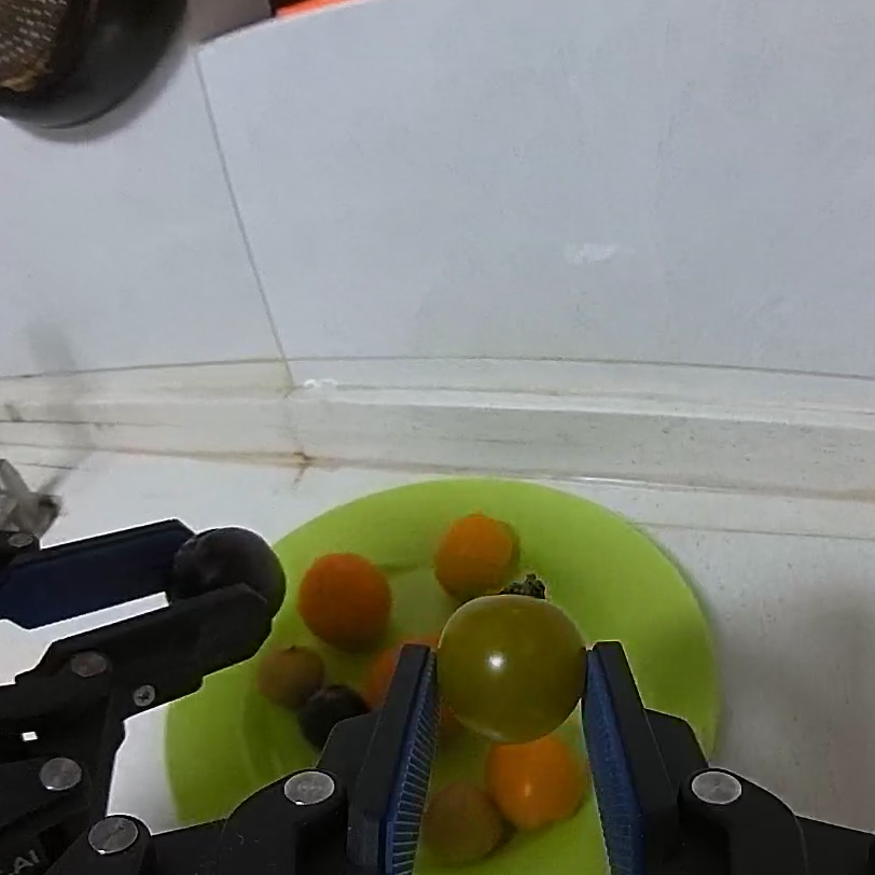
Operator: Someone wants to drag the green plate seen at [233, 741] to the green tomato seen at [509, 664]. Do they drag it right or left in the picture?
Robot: right
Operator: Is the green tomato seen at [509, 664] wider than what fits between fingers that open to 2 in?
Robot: No
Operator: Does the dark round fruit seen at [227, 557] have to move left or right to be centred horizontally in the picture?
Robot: right
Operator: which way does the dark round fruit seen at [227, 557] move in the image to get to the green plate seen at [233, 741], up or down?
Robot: down
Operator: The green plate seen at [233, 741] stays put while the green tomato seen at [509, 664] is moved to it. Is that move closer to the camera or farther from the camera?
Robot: farther
